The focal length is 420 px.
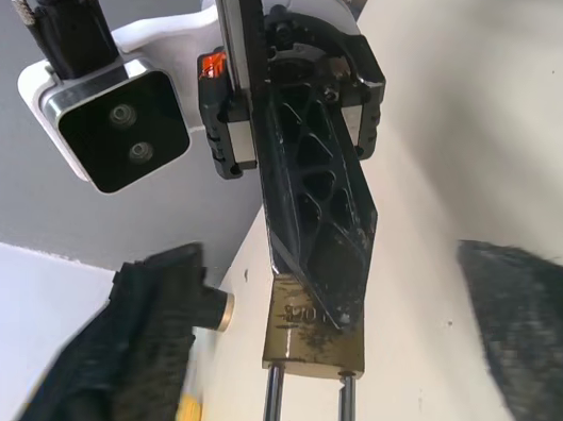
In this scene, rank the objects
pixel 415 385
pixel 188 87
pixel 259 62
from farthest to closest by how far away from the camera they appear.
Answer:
pixel 415 385 > pixel 188 87 > pixel 259 62

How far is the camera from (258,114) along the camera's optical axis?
0.123 meters

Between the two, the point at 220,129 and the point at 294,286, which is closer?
the point at 294,286

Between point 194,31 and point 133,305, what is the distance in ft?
0.366

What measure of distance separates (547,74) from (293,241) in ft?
0.657

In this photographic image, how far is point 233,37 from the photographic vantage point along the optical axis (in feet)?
0.387

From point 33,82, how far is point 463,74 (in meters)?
0.266

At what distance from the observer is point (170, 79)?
0.147 metres

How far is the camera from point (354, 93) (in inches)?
5.32

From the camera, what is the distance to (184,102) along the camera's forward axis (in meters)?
0.162

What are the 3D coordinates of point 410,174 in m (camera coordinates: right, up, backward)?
(0.097, 0.027, -0.314)

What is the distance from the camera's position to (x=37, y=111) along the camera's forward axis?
5.42 inches

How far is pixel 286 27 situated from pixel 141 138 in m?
0.063

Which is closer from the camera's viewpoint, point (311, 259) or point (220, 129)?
point (311, 259)

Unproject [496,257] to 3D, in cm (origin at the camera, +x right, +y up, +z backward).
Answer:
(4.4, -1.0, -8.4)

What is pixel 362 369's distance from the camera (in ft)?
0.321

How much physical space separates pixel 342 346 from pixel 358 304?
0.035 feet

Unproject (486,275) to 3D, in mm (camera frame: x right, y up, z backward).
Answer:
(43, -14, -87)

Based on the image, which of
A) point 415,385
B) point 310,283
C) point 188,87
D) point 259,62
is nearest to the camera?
point 310,283

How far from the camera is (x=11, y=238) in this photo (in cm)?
92.9

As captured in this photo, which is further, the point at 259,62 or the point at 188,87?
the point at 188,87

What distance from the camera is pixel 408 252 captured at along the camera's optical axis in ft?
0.934
